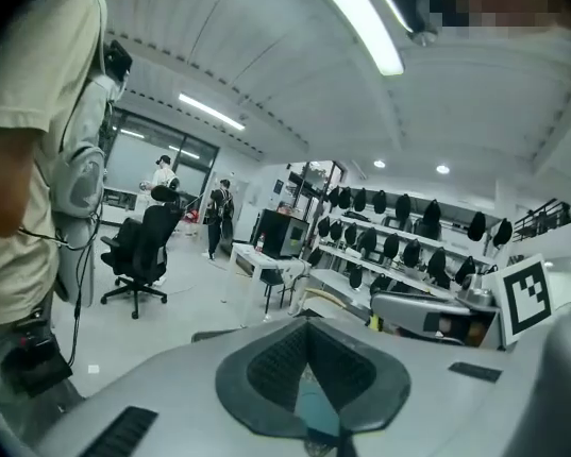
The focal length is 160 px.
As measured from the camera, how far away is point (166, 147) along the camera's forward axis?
325.7cm

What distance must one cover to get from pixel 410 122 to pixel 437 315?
2414mm

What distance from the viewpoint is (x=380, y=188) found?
62.10 inches

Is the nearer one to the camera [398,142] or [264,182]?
[398,142]

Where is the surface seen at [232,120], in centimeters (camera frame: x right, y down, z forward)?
(-90.4, -179.2, 239.1)

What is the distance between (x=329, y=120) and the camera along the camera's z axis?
7.160 ft

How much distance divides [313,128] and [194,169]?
3076 mm

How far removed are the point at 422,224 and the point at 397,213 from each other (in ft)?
0.957

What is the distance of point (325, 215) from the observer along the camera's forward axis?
2.004 metres

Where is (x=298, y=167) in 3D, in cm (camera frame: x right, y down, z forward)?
(44.6, -227.5, 578.4)

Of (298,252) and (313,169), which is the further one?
(313,169)

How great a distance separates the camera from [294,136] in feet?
9.665

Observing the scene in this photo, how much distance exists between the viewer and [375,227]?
150.3cm

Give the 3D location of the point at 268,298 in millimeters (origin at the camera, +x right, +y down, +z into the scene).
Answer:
(-217, 839, 1834)

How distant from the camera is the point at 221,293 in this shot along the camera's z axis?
195.3 cm

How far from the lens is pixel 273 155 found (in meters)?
4.236

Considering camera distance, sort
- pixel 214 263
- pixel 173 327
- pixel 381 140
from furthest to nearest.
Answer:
pixel 214 263
pixel 381 140
pixel 173 327

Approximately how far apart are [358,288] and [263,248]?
123.0 centimetres

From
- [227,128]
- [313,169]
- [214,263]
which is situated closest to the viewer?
[214,263]

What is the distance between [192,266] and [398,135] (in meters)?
3.539

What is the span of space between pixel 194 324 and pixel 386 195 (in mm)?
2357

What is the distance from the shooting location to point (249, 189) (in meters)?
4.552

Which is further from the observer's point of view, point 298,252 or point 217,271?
point 217,271
